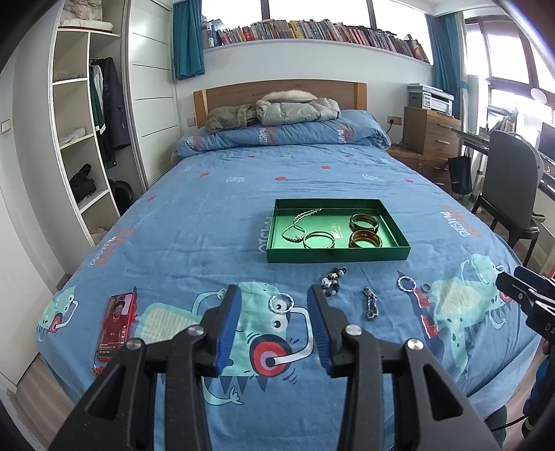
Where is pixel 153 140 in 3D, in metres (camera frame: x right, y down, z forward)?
(-0.949, -0.732, 1.364)

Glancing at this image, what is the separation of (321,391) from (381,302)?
0.588ft

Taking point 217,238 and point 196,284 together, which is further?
point 217,238

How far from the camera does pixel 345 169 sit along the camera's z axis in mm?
894

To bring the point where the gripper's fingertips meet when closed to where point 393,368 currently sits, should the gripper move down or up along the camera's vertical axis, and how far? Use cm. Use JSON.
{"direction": "down", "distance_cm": 1.8}

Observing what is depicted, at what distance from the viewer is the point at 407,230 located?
47.7 centimetres

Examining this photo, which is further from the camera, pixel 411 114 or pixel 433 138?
pixel 411 114

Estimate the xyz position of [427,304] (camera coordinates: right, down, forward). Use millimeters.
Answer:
(276, 126, 295)

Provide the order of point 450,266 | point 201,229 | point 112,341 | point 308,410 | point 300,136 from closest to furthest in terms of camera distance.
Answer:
1. point 308,410
2. point 112,341
3. point 450,266
4. point 201,229
5. point 300,136

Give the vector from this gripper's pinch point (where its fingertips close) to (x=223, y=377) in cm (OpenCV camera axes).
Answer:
(-7.2, 16.7, 11.4)

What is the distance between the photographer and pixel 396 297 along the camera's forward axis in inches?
12.48

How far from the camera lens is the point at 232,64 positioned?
1430 mm

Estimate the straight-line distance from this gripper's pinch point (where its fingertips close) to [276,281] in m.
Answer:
0.26

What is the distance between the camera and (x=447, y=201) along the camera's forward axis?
2.018 feet

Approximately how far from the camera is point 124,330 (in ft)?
0.97

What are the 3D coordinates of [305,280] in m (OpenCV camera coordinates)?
(0.056, 0.085, 0.378)

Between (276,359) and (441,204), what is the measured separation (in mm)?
736

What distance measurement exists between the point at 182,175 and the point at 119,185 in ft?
2.25

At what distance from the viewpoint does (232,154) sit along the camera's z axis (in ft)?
3.98

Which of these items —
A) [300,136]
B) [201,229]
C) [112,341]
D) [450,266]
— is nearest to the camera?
[112,341]

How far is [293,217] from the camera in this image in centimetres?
55.5

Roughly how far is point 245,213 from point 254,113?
1059 millimetres

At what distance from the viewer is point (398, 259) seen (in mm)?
391

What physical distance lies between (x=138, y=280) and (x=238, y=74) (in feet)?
6.15

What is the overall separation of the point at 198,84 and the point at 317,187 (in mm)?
1699

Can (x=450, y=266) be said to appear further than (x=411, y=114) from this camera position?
No

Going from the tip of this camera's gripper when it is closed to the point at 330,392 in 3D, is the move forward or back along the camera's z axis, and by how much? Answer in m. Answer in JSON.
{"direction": "forward", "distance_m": 0.086}
